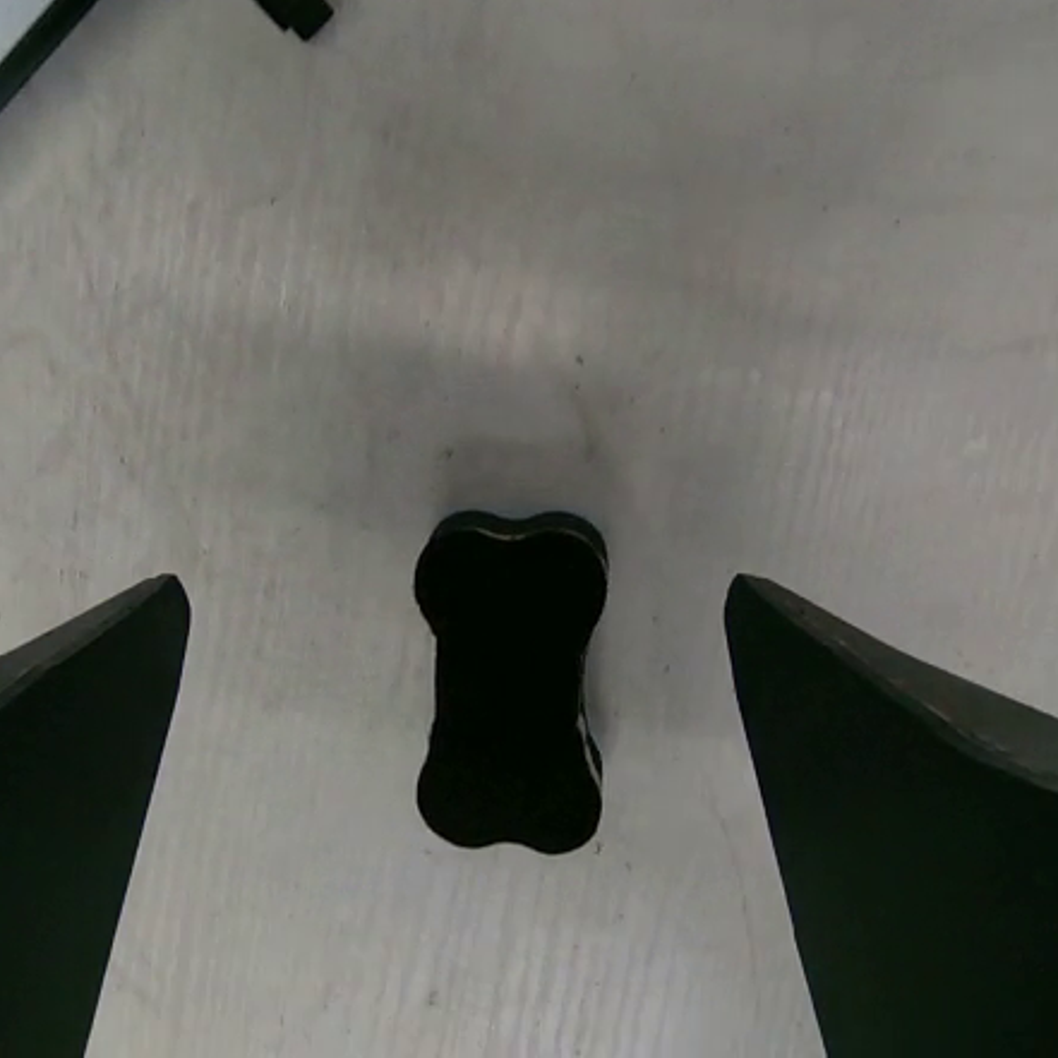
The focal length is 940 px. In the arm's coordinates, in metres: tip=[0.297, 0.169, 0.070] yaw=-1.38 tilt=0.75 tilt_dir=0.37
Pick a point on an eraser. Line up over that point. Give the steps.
Eraser: pixel (512, 677)
Going straight down, the gripper lands at: (489, 551)
Offset right in the picture ≈ 0.005 m
Offset up in the picture ≈ -0.026 m
Picture right, in the arm's axes = (cos(yaw), sin(yaw)) = (cos(-1.38), sin(-1.38)) = (0.190, -0.982)
Picture up, in the arm's axes = (-sin(yaw), cos(yaw)) = (0.982, 0.190)
Move = offset right × picture right + offset up × picture up = 0.005 × (0.190, -0.982) + (-0.026) × (0.982, 0.190) = (-0.025, -0.010) m
Target = tip + move = (0.297, 0.169) + (-0.025, -0.010) = (0.272, 0.159) m
Distance to move = √((-0.025)² + (-0.010)²) = 0.027 m
Lined up to begin with (within 0.02 m)? 0.027 ≥ 0.02, so no
